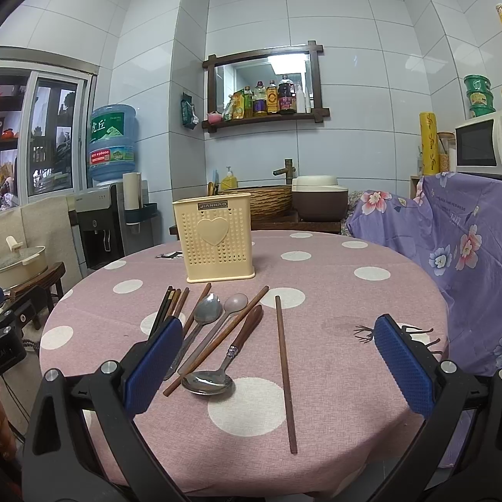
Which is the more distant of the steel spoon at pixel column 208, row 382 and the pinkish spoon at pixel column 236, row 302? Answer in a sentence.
The pinkish spoon is more distant.
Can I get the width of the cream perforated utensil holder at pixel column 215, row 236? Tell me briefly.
Best guess: 129 mm.
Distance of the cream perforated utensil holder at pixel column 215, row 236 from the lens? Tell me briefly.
Depth: 411 mm.
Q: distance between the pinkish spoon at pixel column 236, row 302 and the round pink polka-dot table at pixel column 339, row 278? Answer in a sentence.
It comes to 194 mm.
